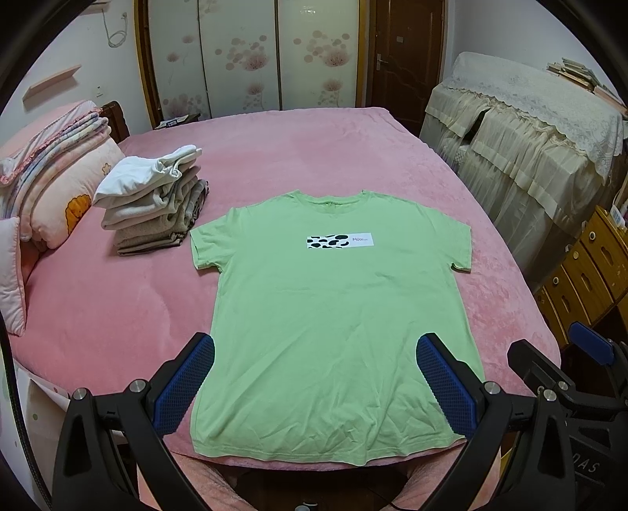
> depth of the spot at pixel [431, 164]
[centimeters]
75.0 centimeters
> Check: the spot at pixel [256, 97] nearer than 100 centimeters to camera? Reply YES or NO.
NO
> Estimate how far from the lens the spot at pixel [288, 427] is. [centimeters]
28.7 centimeters
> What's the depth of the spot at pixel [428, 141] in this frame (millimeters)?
1607 millimeters
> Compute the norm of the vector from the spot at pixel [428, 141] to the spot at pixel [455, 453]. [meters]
2.016 meters
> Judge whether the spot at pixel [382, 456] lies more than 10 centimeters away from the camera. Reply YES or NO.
YES
